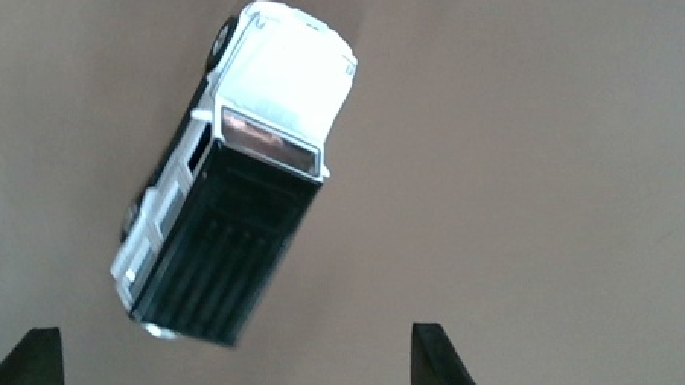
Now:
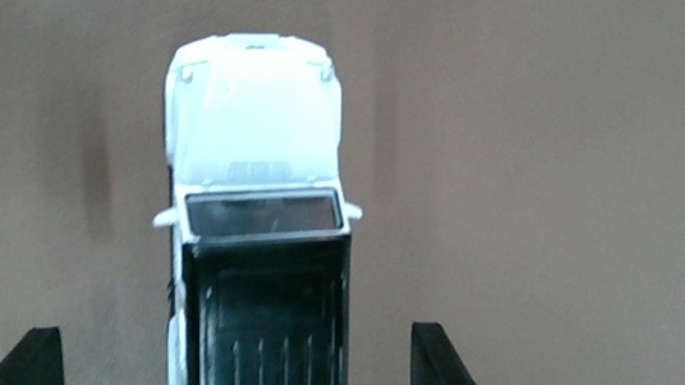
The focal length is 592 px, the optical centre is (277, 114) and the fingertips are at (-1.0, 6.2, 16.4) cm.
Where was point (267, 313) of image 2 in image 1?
[245, 210]
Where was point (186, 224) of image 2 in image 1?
[219, 126]
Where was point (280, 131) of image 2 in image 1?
[302, 93]
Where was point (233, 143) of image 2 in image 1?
[268, 86]
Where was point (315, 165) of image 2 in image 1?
[313, 128]
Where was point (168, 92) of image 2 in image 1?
[239, 27]
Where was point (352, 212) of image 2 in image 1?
[324, 171]
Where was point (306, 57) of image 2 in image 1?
[342, 51]
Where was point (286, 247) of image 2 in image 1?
[278, 172]
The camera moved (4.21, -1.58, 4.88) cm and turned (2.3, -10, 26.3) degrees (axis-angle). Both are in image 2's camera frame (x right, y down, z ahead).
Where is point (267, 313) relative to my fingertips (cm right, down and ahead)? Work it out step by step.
Same point in image 1: (245, 210)
Lens distortion: small
Without the rotation = (245, 210) rotated by (-2.3, 10, -26.3) degrees = (398, 216)
Shift in x = 398 − 267 = 131 px
Pixels from centre = 398 − 277 = 121 px
Depth = (focal length × move right − pixels from centre × move ahead) / shift = (592 × 4.21 − 121 × 4.88) / 131 = (2492.32 − 590.48) / 131 = 1901.84 / 131 = 14.5 cm
Right of the camera = (x − centre x) × depth / focal length = (267 − 277) × 14.5 / 592 = -0.2 cm
Down from the camera = (y − centre y) × depth / focal length = (313 − 114) × 14.5 / 592 = 4.9 cm
Offset = (right, down, depth) − fingertips = (-0.2, 4.9, 14.5) − (-1.0, 6.2, 16.4) = (0.8, -1.3, -1.9) cm
Between the fingers? maybe
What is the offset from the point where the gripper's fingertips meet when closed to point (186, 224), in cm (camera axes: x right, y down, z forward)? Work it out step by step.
Same point in image 1: (219, 126)
Lens distortion: small
Without the rotation = (219, 126) rotated by (-2.3, 10, -26.3) degrees = (336, 150)
Shift in x = 336 − 186 = 150 px
Pixels from centre = 336 − 277 = 59 px
Depth = (focal length × move right − pixels from centre × move ahead) / shift = (592 × 4.21 − 59 × 4.88) / 150 = (2492.32 − 287.92) / 150 = 2204.4 / 150 = 14.7 cm
Right of the camera = (x − centre x) × depth / focal length = (186 − 277) × 14.7 / 592 = -2.3 cm
Down from the camera = (y − centre y) × depth / focal length = (224 − 114) × 14.7 / 592 = 2.7 cm
Offset = (right, down, depth) − fingertips = (-2.3, 2.7, 14.7) − (-1.0, 6.2, 16.4) = (-1.3, -3.5, -1.7) cm
Between the fingers? no
